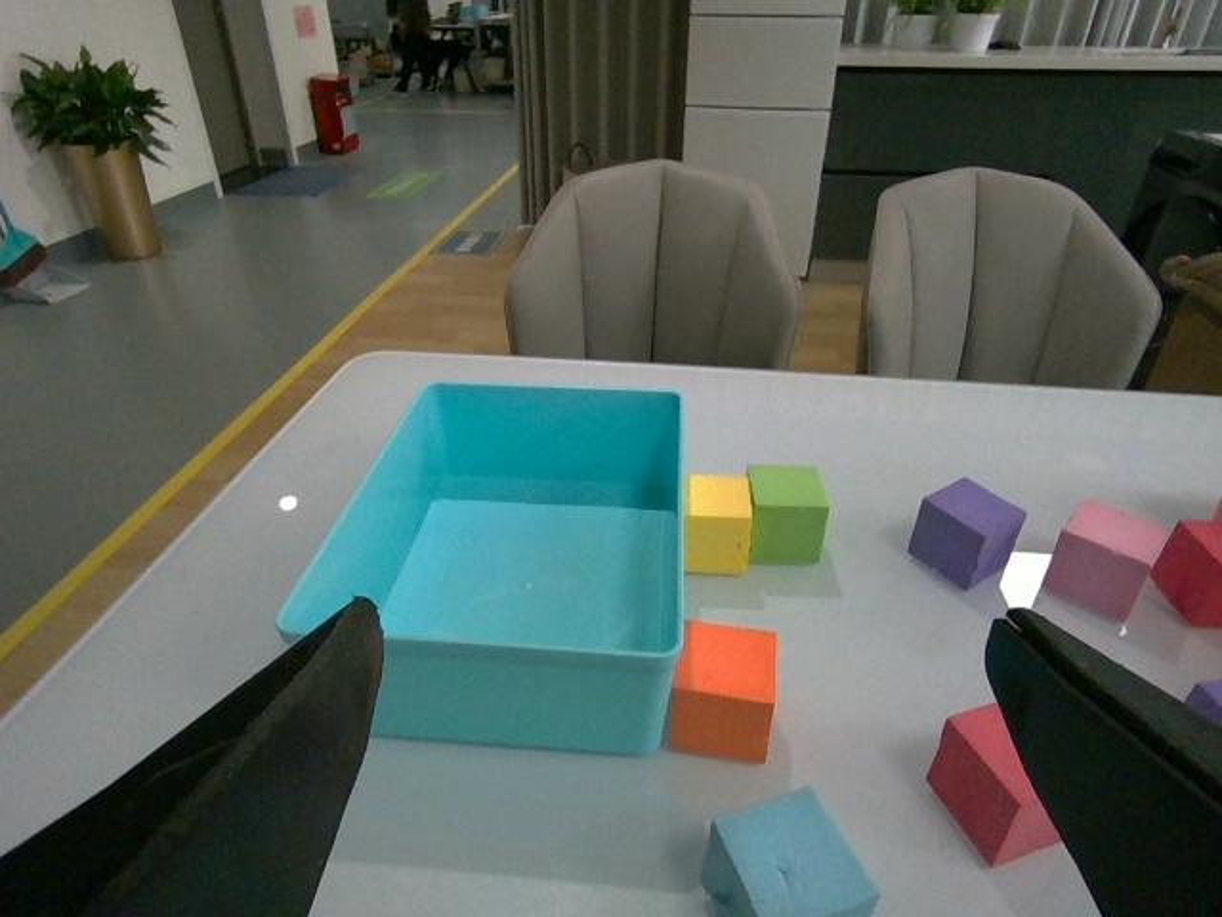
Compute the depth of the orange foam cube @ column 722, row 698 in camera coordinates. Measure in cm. Depth: 45.0 cm.
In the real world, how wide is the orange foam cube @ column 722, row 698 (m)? 0.058 m, roughly.
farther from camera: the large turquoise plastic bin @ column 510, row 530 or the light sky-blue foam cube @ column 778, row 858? The farther one is the large turquoise plastic bin.
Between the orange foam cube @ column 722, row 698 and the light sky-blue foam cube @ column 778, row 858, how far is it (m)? Around 0.102 m, point to point.
